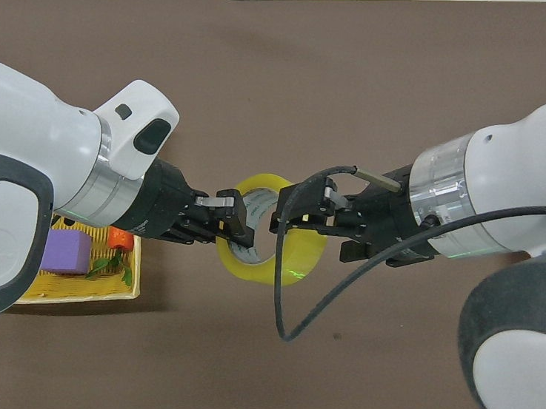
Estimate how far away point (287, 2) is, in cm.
93.4
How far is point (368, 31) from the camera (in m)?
0.928
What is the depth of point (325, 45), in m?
0.915
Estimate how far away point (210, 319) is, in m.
0.853
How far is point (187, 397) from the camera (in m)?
0.829
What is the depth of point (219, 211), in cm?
49.4
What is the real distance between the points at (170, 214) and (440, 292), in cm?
58.2
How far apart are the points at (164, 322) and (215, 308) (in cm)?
8.7
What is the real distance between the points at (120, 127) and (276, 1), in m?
0.618
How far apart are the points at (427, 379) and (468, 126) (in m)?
0.442
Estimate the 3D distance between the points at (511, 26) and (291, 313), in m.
0.658
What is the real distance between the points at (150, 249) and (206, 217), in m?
0.396
